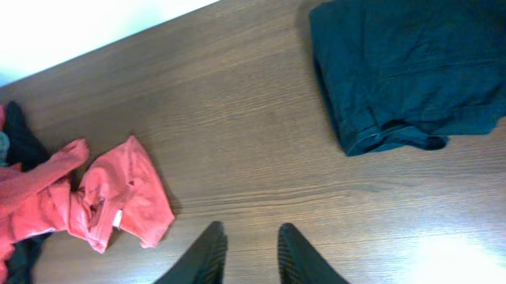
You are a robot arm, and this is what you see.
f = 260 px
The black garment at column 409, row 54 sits 38.9 centimetres from the gripper's fingertips.
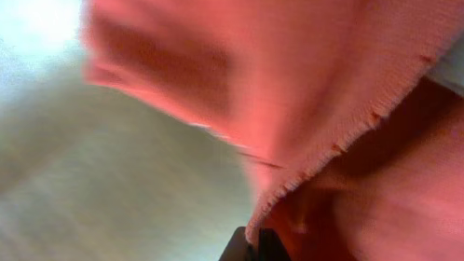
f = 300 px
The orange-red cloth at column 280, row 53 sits 7.0 centimetres from the gripper's fingertips.
